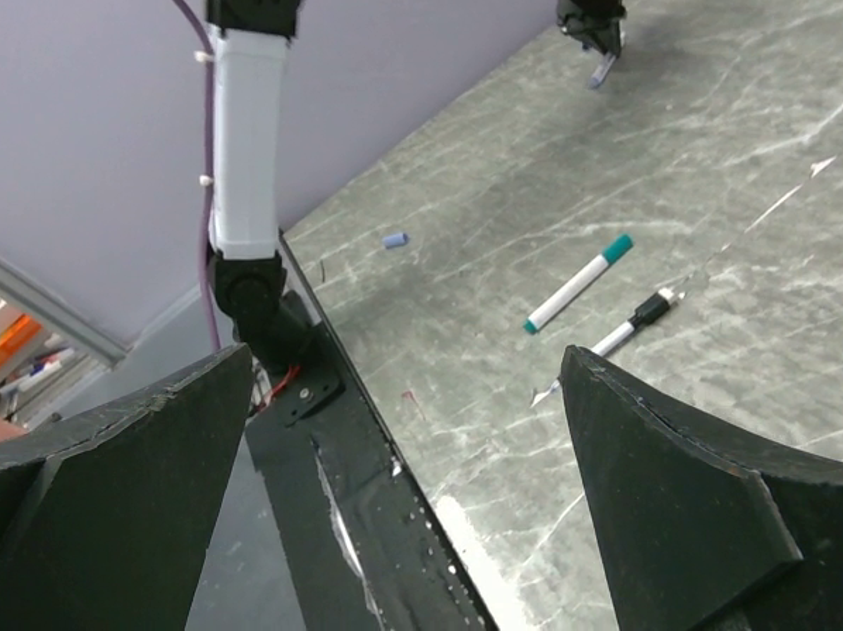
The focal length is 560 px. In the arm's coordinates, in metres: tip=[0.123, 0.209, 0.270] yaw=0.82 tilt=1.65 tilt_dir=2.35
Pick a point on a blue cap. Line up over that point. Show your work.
Blue cap: pixel (618, 250)
Where the gripper would land: (643, 610)
Error right in the picture ~ 0.052 m (as if seen from straight overhead; perspective puts the point's pixel left of the landing spot)
Error up in the picture ~ 0.277 m
Picture right, in the arm's axes = (cos(yaw), sin(yaw)) = (cos(0.82), sin(0.82)) = (0.682, 0.731)
Picture up, in the arm's axes = (-sin(yaw), cos(yaw)) = (-0.731, 0.682)
Move = error right * picture right + error up * picture up = 0.052 * (0.682, 0.731) + 0.277 * (-0.731, 0.682) = (-0.167, 0.227) m
New position = tip + move = (0.123, 0.209) + (-0.167, 0.227) = (-0.044, 0.436) m
Distance to move = sqrt((-0.167)**2 + 0.227**2) = 0.282 m
Lined up before moving (within 0.02 m)? 0.282 >= 0.02, so no
